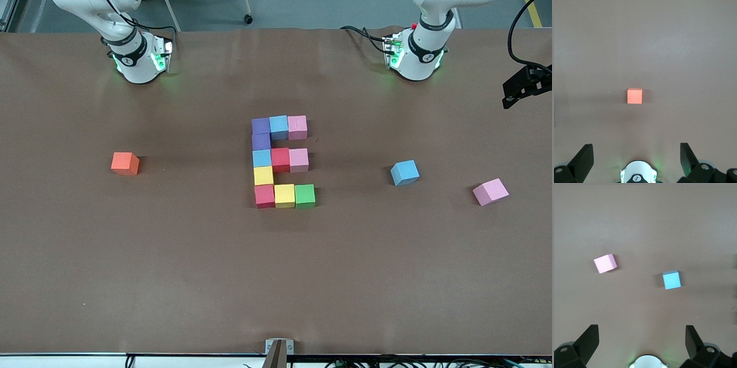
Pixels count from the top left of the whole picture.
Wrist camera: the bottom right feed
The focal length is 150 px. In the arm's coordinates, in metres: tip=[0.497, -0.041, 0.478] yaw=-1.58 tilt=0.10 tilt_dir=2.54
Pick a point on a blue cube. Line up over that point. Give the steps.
Blue cube: at (672, 280)
Going straight down, the gripper lands at: (655, 273)
Offset right in the image: about 0.067 m
Offset up in the image: about -0.019 m
Image right, in the arm's axes = (cos(yaw), sin(yaw)) = (cos(-1.58), sin(-1.58)) = (-0.009, -1.000)
Image up, in the arm's axes = (-sin(yaw), cos(yaw)) = (1.000, -0.009)
Move = offset right * image right + offset up * image up = 0.067 * (-0.009, -1.000) + (-0.019) * (1.000, -0.009) = (-0.020, -0.067) m
Goal = tip + move = (0.497, -0.041) + (-0.020, -0.067) = (0.477, -0.108) m
Length of the move = sqrt((-0.020)^2 + (-0.067)^2) = 0.070 m
Lined up already (within 0.02 m)? 0.070 >= 0.02, so no
